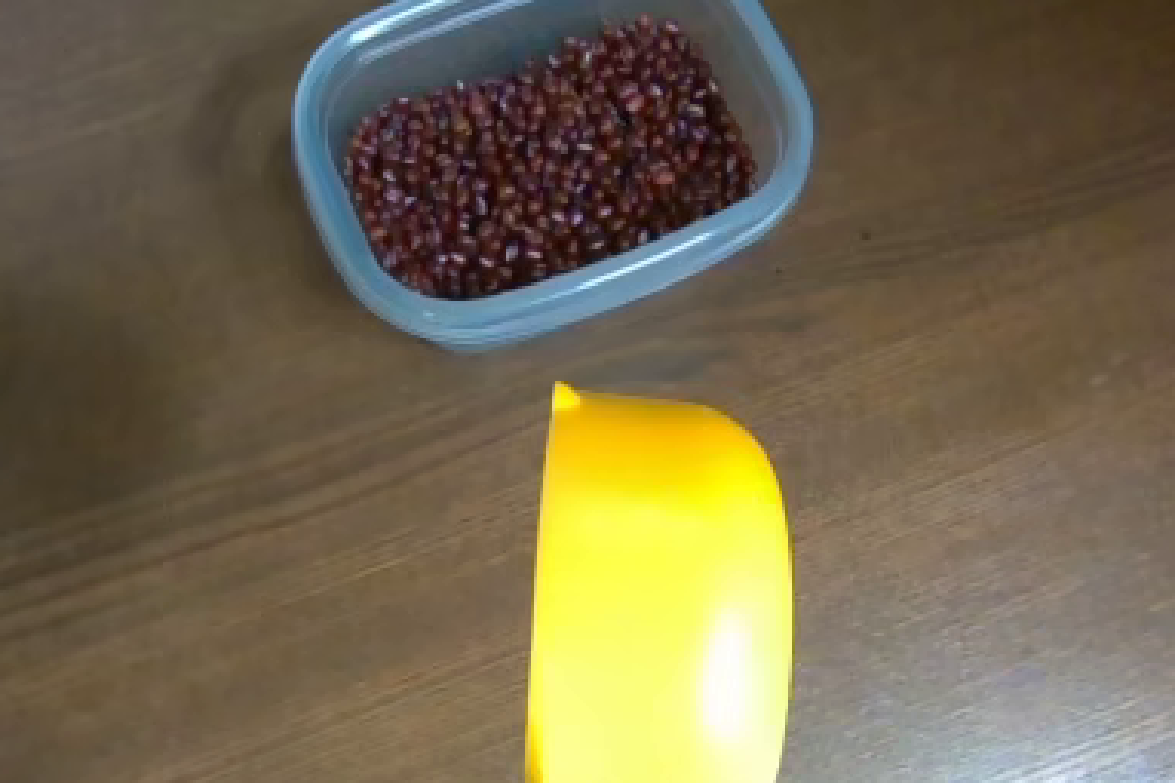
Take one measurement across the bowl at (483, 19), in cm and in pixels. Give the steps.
Real size ≈ 16.3 cm
Edge pixels: (317, 223), (787, 52)
Size in the image = √((787 − 317)² + (223 − 52)²) = 500 px
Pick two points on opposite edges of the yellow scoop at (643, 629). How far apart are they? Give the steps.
Real size ≈ 2.6 cm
Edge pixels: (536, 623), (790, 639)
Size in the image = √((790 − 536)² + (639 − 623)²) = 255 px
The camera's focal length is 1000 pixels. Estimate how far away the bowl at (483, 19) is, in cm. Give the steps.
Depth = focal length × real size ÷ size in the image = 1000 × 16.3 ÷ 500 = 32.6 cm
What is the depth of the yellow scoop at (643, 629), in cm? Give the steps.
Depth = focal length × real size ÷ size in the image = 1000 × 2.6 ÷ 255 = 10.2 cm
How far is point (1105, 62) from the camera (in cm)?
41.9
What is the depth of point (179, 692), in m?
0.344
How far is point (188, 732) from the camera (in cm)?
34.1
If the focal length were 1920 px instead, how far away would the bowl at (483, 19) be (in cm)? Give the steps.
Depth = focal length × real size ÷ size in the image = 1920 × 16.3 ÷ 500 = 62.6 cm
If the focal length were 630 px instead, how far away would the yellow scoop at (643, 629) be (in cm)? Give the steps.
Depth = focal length × real size ÷ size in the image = 630 × 2.6 ÷ 255 = 6.4 cm
